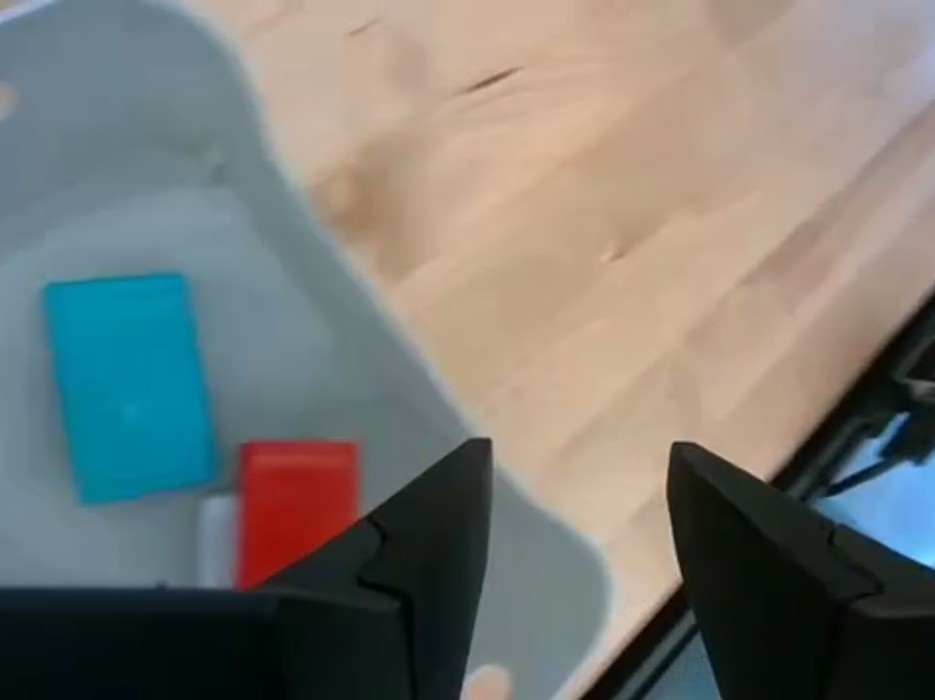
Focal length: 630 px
Prompt: Which way must the red block at pixel (295, 502) move to reach the teal block at pixel (129, 381), left or right?
Response: left

Prompt: For moving the red block at pixel (295, 502) to the teal block at pixel (129, 381), state the direction in the image: up or down.
Response: up

